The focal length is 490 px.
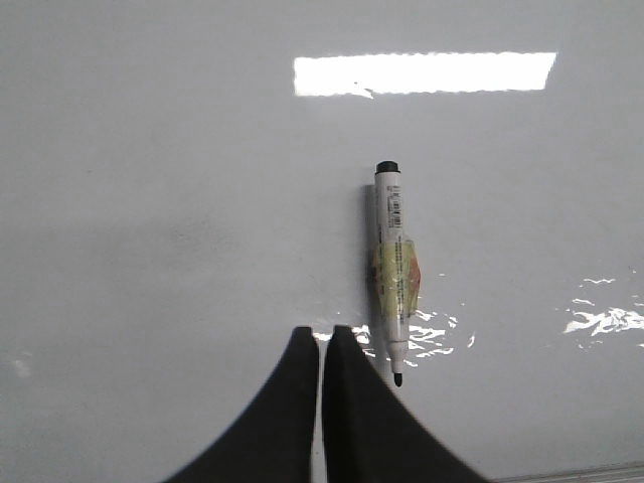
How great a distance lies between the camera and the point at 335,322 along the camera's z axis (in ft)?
0.994

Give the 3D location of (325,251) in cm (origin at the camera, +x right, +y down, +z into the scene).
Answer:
(0.2, 1.8, 30.8)

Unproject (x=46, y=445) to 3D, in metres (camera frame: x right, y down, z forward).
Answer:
(-0.150, 0.122, 0.272)

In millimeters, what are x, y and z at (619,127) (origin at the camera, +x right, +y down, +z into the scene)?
(204, -65, 344)

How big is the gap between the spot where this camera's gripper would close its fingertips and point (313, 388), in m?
0.030

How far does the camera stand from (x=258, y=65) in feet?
1.039

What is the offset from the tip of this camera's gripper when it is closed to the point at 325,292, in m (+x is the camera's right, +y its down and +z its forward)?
(0.002, 0.010, 0.188)

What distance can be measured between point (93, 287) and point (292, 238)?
0.117 m

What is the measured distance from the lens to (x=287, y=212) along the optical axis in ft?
1.009

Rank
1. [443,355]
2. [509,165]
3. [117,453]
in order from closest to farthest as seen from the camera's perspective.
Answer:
[117,453] < [443,355] < [509,165]

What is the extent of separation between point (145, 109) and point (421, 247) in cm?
19.1

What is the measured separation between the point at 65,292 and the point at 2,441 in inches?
3.32

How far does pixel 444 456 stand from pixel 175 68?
293 millimetres

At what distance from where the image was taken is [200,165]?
0.304m

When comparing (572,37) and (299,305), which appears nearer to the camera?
(299,305)

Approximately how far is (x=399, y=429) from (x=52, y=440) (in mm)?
269

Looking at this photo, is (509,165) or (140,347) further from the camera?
(509,165)

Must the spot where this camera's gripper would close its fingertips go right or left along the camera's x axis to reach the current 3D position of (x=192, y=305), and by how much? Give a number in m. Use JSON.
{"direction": "left", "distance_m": 0.076}

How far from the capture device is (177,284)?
0.961ft

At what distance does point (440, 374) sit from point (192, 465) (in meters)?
0.265

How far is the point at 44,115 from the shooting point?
295 millimetres

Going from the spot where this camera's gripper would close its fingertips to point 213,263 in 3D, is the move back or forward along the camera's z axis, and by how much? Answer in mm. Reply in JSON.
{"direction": "forward", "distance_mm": 181}

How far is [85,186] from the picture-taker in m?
0.293

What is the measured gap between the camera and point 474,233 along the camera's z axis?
32.1 centimetres

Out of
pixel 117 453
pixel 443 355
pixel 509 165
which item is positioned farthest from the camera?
pixel 509 165

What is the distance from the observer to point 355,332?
304mm
